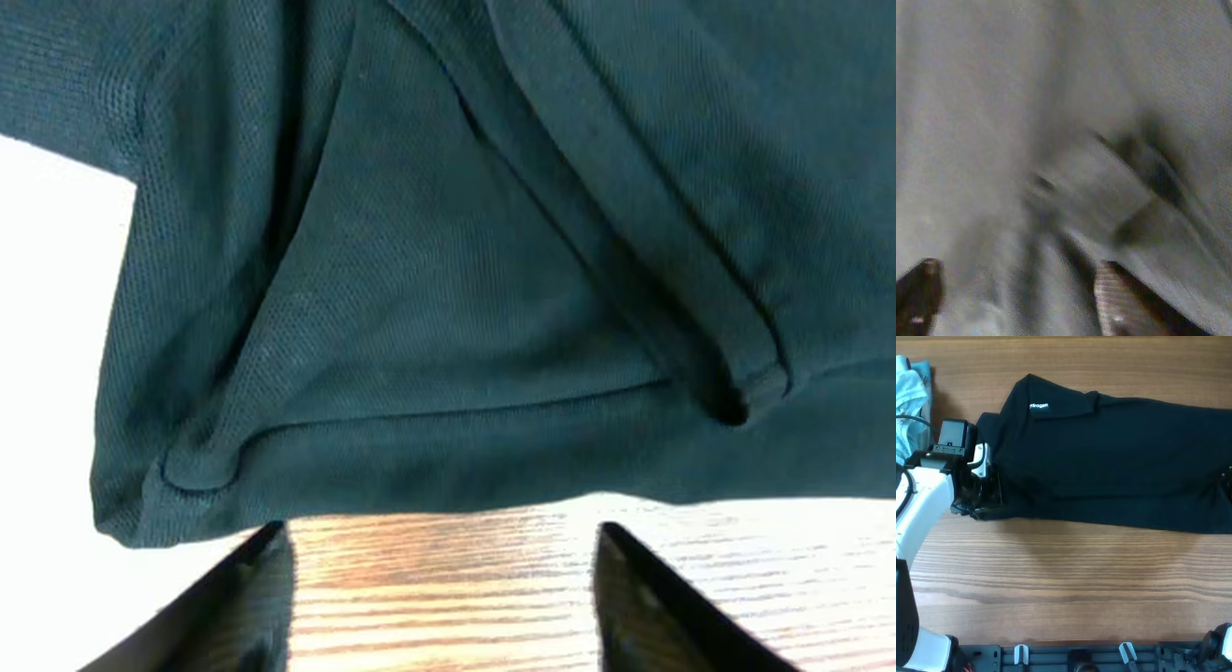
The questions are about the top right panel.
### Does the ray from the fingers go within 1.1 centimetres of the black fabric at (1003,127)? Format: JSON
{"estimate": false}

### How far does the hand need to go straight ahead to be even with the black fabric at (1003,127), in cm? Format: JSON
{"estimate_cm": 5.9}

